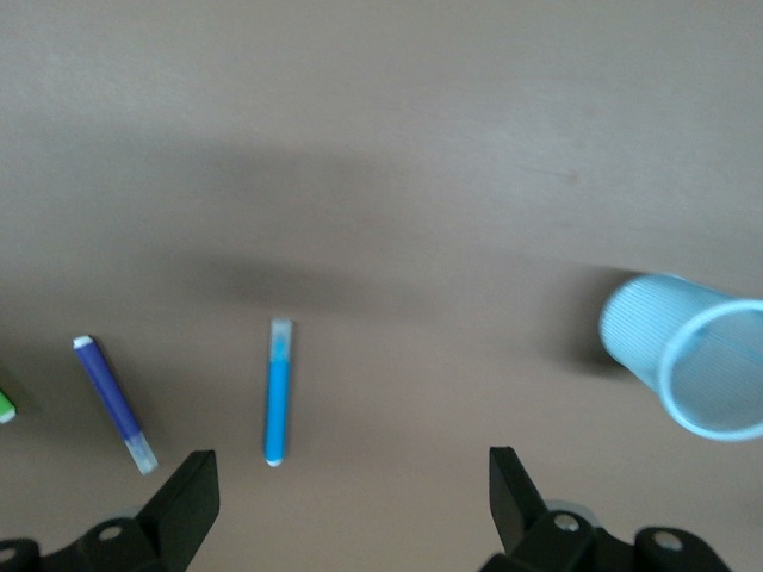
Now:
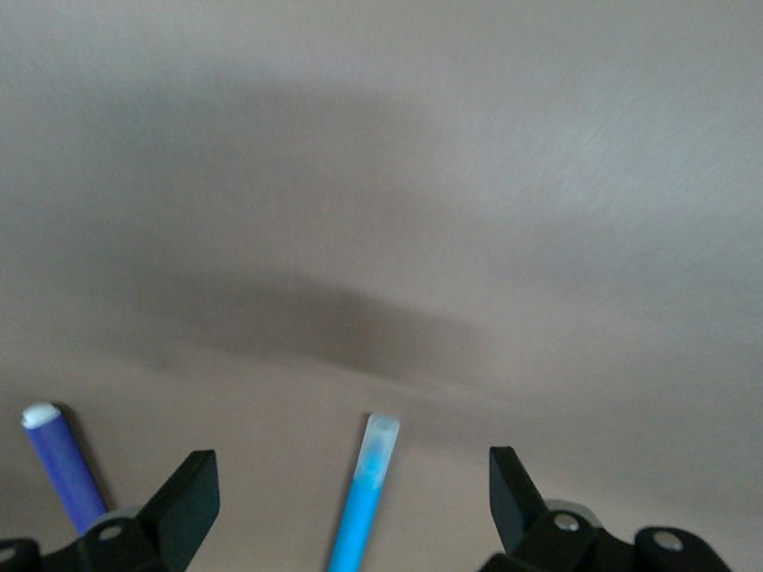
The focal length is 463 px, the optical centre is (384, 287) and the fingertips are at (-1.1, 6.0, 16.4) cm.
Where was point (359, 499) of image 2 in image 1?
[274, 371]
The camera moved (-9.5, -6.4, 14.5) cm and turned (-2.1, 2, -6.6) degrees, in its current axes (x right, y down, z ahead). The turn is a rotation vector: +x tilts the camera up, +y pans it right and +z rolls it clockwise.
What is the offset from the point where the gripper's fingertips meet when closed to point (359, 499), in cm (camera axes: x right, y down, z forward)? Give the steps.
In image 1: (274, 371)
Lens distortion: small
Corrected for the turn = (274, 371) rotated by (2.1, -2, 6.6) degrees = (249, 340)
Shift in y = 340 - 499 = -159 px
Pixels from centre = 340 - 287 = 53 px
Depth = (focal length * move down - pixels from centre * move ahead) / shift = (463 * (-6.4) - 53 * 14.5) / (-159) = (-2963.2 - 768.5) / (-159) = -3731.7 / (-159) = 23.5 cm
Right of the camera = (x - centre x) * depth / focal length = (359 - 384) * 23.5 / 463 = -1.3 cm
Down from the camera = (y - centre y) * depth / focal length = (499 - 287) * 23.5 / 463 = 10.8 cm
From the fingertips = (right, down, depth) - fingertips = (-1.3, 10.8, 23.5) - (-1.1, 6.0, 16.4) = (-0.2, 4.8, 7.1) cm
Is that point where the fingertips would close? no
